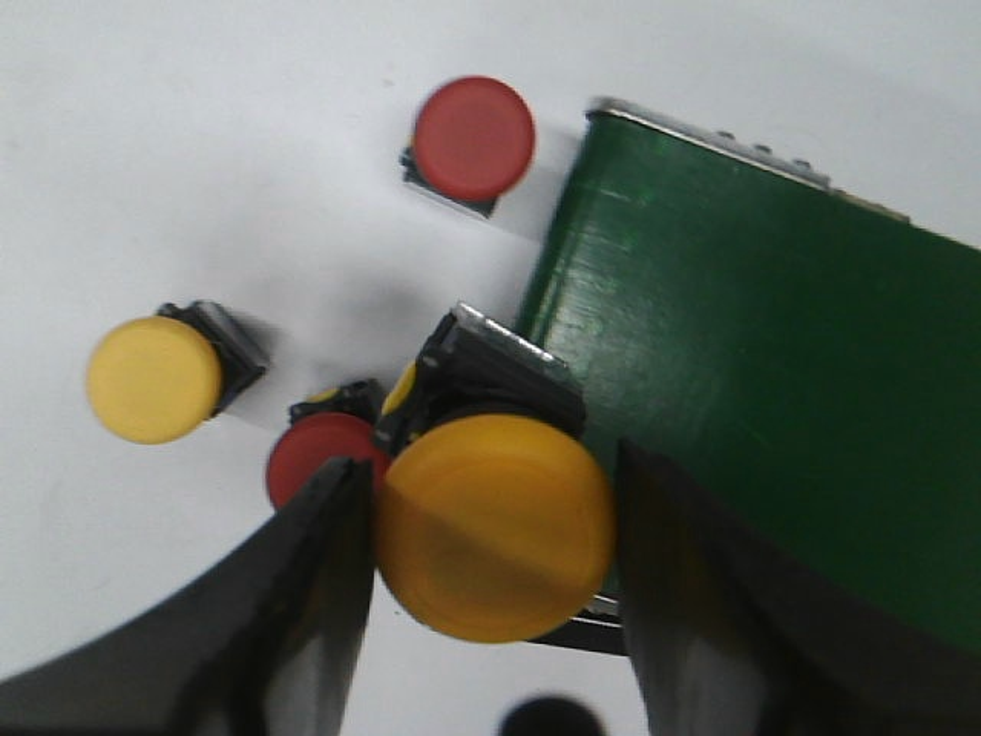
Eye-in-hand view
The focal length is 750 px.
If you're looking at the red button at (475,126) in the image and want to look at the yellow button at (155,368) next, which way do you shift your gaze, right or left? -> left
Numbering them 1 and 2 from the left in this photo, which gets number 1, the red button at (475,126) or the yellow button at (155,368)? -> the yellow button
